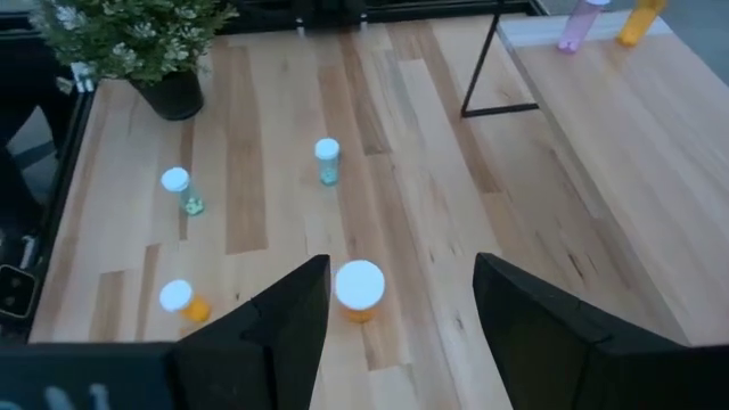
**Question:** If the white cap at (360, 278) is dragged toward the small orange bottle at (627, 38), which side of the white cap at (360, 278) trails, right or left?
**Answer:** left

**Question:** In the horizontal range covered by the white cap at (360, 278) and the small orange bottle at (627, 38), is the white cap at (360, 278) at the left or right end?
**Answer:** left

